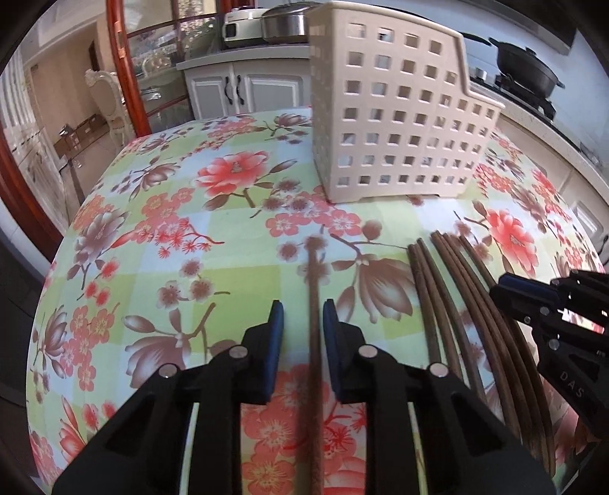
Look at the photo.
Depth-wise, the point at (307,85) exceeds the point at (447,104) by 477 mm.
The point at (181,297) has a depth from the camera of 139 mm.
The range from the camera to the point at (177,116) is 1054 mm.
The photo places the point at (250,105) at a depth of 766 mm.
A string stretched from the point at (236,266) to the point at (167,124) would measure 1350 mm.
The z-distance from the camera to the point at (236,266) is 153 mm.
